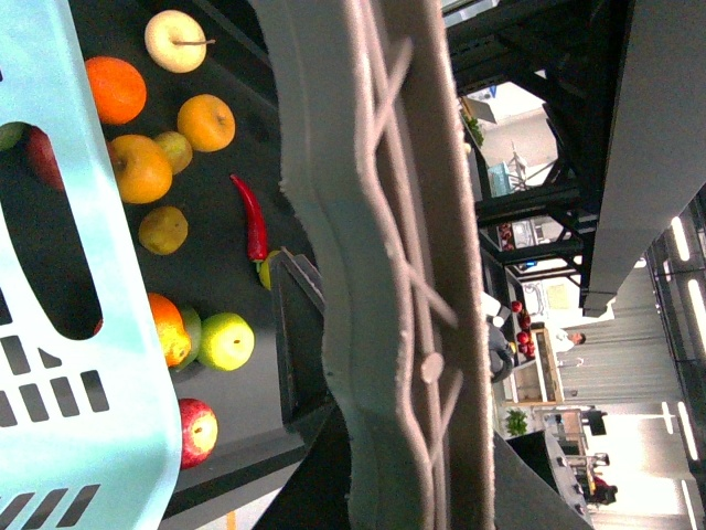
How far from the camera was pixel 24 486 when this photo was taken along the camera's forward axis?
0.21m

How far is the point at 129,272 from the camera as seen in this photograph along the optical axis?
0.630 feet

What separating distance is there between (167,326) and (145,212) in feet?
0.57

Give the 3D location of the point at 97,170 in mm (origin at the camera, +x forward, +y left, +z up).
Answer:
(184, 107, 42)

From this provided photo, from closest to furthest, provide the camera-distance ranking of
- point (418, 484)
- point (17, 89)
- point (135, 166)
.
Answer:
point (418, 484) < point (17, 89) < point (135, 166)

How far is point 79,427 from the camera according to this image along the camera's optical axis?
0.689ft

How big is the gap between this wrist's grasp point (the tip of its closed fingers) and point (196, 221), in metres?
0.60

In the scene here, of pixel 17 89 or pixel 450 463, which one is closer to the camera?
pixel 450 463

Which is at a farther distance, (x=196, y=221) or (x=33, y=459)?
(x=196, y=221)

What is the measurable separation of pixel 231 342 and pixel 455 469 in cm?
54.6

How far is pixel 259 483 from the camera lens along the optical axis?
0.06 metres

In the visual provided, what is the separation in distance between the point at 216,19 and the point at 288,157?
731mm

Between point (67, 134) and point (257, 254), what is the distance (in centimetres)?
54.8

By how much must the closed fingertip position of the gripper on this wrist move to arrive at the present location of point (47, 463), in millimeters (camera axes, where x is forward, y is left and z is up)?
(112, 158, -73)

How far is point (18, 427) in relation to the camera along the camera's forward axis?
0.22 meters

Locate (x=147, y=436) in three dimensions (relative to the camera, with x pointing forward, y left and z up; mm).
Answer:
(202, 95, -77)

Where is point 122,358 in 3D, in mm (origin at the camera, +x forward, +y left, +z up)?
(198, 104, -40)

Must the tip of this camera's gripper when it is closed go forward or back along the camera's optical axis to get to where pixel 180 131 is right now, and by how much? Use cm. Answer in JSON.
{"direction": "forward", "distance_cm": 52.5}

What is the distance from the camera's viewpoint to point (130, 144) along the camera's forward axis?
0.51m

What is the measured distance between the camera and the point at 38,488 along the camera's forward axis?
0.21 meters

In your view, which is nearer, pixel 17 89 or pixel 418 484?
pixel 418 484

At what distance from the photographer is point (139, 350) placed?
7.74 inches

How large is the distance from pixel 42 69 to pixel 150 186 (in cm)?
35.5

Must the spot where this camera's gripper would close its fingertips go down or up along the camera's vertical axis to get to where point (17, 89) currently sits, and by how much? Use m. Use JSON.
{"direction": "up", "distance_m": 0.100}

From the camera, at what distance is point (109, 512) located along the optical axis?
7.28 inches

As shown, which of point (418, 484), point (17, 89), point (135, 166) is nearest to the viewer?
point (418, 484)

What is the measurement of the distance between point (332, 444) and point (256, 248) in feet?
2.20
